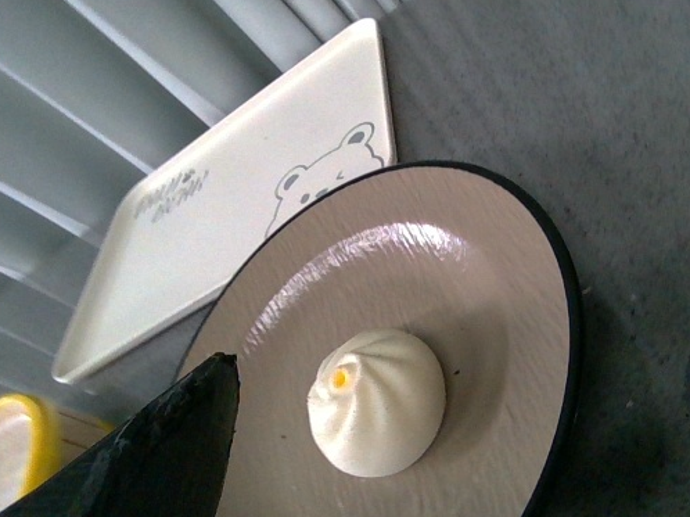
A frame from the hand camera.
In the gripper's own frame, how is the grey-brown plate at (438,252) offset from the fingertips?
Right: 0.3 in, then down: 2.5 in, then forward: 5.8 in

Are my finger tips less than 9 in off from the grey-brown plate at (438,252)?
Yes

